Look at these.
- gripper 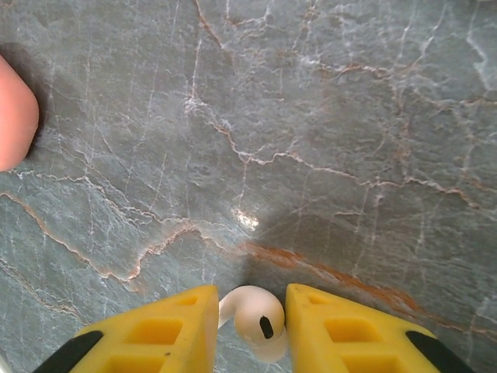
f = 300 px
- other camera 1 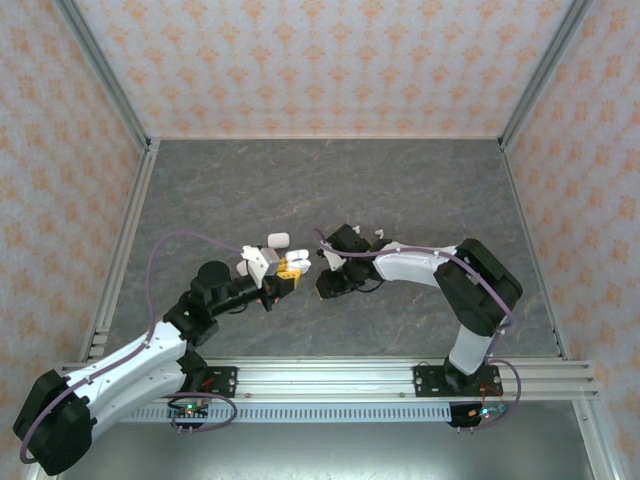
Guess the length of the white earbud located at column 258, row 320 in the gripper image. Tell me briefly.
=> It measures roughly 2.4 cm.
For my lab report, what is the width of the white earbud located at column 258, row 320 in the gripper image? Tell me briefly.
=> About 1.5 cm, judging by the image.
